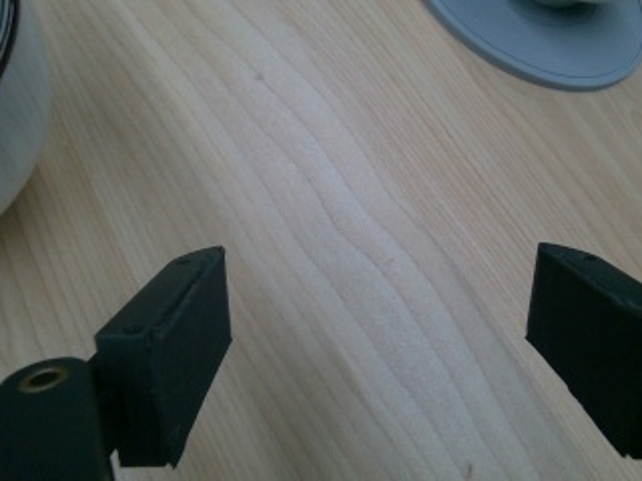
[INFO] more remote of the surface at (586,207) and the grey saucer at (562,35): The grey saucer at (562,35)
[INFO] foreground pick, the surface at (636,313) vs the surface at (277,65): The surface at (636,313)
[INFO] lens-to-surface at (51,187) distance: 14.6 cm
